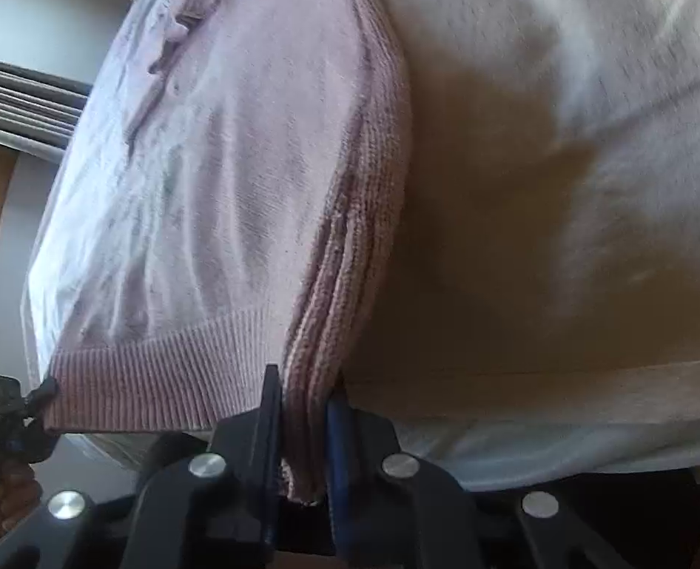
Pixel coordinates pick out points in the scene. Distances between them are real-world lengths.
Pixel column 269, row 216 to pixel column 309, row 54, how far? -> ~8.0 centimetres
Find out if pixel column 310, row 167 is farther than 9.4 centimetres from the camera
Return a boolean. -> true
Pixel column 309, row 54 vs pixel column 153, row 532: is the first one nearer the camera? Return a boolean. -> false
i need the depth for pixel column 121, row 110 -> ~60.7 centimetres
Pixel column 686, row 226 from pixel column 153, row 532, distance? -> ~14.8 centimetres
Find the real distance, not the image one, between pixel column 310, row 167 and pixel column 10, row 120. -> ~164.7 centimetres
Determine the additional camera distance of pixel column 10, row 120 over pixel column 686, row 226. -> ~110.2 centimetres
